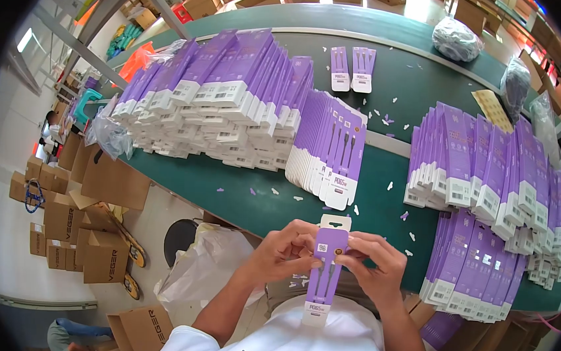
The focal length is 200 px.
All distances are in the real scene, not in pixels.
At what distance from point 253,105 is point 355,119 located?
10.53 inches

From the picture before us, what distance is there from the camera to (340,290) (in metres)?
0.570

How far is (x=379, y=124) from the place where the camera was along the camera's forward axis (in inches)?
18.35

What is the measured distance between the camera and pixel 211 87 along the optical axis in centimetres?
32.7

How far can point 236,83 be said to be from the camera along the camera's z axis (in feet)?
1.009

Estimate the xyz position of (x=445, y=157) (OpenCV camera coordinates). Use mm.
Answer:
(303, -40, 281)

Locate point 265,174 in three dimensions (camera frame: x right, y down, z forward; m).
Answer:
(-0.036, -0.002, 0.493)

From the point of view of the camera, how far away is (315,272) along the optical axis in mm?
313

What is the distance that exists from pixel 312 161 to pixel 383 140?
19.6cm

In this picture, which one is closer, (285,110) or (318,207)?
(285,110)

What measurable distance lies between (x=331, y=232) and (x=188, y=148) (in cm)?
46.9

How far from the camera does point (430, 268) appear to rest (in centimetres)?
31.2

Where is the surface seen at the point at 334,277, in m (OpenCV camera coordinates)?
(0.092, 0.174, 0.306)

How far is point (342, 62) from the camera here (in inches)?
21.26

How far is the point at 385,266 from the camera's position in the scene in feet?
0.803

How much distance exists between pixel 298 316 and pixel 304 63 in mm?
563

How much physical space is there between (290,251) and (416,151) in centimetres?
35.9

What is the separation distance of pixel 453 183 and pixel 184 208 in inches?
64.41

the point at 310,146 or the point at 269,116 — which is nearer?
the point at 269,116

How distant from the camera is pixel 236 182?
52.1 centimetres
